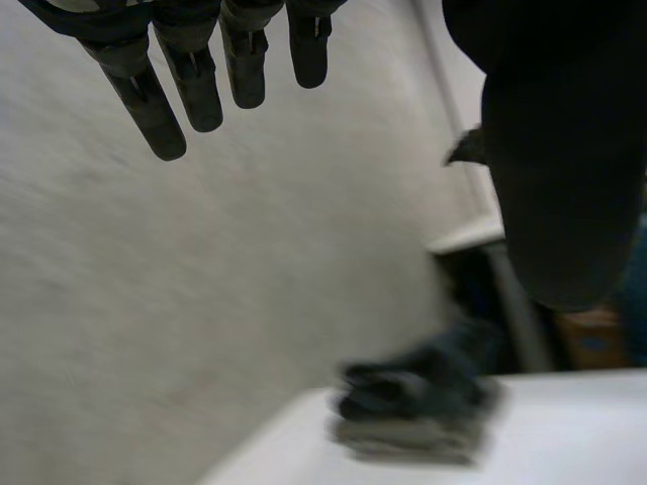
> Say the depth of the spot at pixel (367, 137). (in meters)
Maybe 1.539 m.
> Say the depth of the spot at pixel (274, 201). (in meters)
Maybe 1.027 m.
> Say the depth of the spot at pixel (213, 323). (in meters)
Maybe 0.793 m.
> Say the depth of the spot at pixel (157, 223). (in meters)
Maybe 0.748 m.
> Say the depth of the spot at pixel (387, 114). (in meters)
Maybe 1.758 m.
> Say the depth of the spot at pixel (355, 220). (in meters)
Maybe 1.320 m.
